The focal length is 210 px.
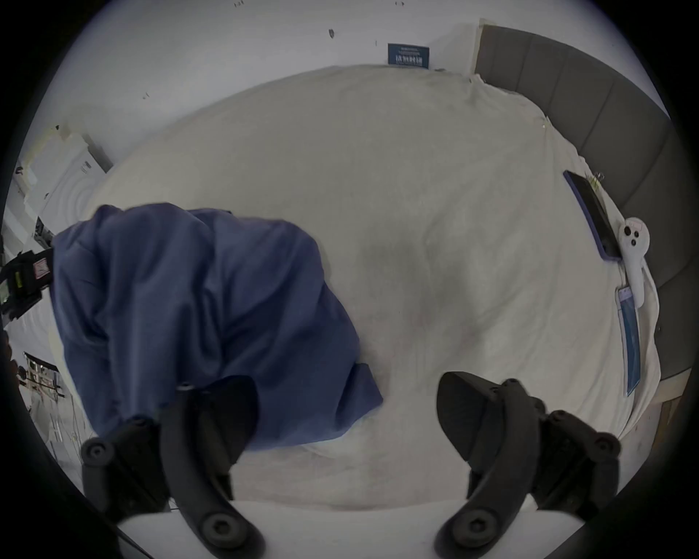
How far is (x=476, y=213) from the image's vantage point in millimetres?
182

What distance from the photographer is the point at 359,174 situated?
0.703 feet

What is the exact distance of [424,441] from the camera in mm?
116

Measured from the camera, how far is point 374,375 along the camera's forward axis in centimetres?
14.0

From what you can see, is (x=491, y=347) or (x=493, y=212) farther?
(x=493, y=212)

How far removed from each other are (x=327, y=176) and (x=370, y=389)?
0.710ft

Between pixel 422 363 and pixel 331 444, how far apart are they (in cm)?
9.1

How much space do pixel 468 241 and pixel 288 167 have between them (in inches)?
8.87

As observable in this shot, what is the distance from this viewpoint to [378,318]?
0.156 m

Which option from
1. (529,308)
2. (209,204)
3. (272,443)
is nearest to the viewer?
(272,443)

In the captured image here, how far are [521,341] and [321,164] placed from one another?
0.930 ft

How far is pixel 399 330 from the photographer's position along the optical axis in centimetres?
15.1

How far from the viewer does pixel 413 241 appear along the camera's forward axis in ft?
0.582

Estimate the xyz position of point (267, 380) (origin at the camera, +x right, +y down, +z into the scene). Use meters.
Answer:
(-0.053, 0.064, 0.116)

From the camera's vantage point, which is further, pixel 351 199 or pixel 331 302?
pixel 351 199

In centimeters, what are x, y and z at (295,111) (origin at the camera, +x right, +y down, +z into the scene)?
(-10.6, -32.9, 30.8)

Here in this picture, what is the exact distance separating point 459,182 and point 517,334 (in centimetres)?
17.1

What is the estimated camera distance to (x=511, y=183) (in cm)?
19.5

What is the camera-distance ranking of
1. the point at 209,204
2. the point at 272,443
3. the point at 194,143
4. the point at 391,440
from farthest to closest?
the point at 194,143 > the point at 209,204 > the point at 391,440 > the point at 272,443

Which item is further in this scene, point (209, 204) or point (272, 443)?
point (209, 204)

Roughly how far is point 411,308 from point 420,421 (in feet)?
0.289

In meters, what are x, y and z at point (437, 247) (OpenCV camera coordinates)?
(0.078, -0.029, 0.173)

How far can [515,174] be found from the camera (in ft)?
0.659
